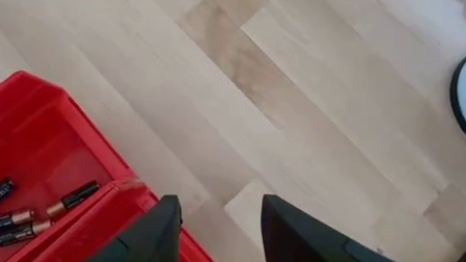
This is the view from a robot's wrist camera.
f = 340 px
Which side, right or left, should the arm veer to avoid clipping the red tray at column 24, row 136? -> Right
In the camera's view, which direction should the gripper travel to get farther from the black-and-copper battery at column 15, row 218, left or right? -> Right
